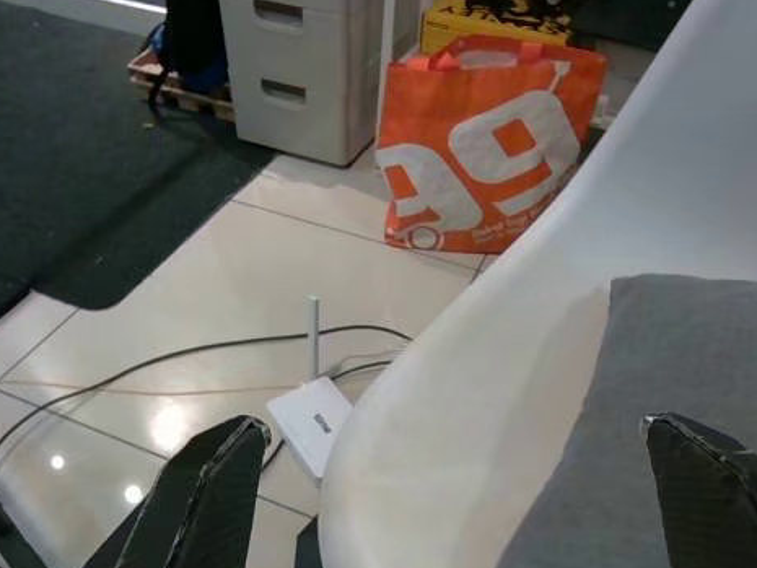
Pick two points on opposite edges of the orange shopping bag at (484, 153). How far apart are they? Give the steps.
True size ≈ 32.3 cm
Edges: (471, 251), (500, 38)
Size in pixels = sqrt((500 - 471)^2 + (251 - 38)^2) = 215 px
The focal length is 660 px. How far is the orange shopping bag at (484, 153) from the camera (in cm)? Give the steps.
Depth = focal length * true size / size in pixels = 660 * 32.3 / 215 = 99.2 cm
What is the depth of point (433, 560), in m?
0.379
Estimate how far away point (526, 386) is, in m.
0.453
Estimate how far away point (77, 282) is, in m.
1.002
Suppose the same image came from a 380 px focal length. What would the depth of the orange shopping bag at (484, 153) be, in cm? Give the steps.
Depth = focal length * true size / size in pixels = 380 * 32.3 / 215 = 57.1 cm
